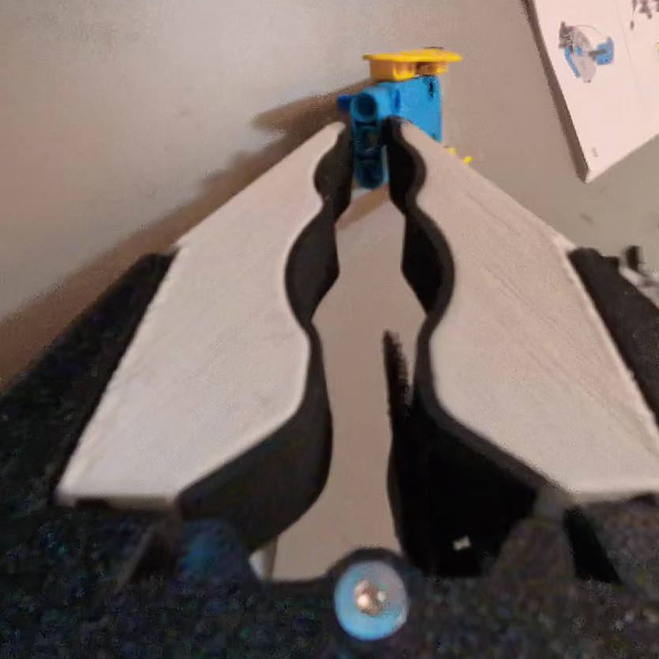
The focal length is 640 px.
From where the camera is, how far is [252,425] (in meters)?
0.07

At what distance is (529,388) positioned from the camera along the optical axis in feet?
0.25

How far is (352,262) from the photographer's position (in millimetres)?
198

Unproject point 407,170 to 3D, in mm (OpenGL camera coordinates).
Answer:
(16, 31, -118)

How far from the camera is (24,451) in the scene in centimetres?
7.4

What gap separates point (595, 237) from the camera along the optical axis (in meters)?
0.26

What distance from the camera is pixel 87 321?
88 mm

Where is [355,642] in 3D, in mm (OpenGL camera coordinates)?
(3, -24, -58)

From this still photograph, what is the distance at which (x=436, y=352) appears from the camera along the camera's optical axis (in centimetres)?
8.0

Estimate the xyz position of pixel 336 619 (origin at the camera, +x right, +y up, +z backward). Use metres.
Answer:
(0.001, -0.022, -0.057)

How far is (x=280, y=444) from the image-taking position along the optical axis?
0.240 feet

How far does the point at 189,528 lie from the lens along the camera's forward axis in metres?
0.07
